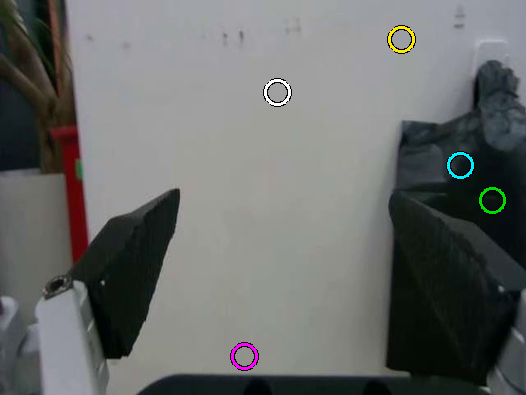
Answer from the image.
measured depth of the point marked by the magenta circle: 53.2 cm
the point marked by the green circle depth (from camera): 42.2 cm
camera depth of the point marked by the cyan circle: 42.6 cm
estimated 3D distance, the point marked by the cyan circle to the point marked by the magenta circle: 46.1 cm
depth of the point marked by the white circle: 48.1 cm
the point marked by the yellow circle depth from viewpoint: 45.9 cm
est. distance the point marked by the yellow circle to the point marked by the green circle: 24.5 cm
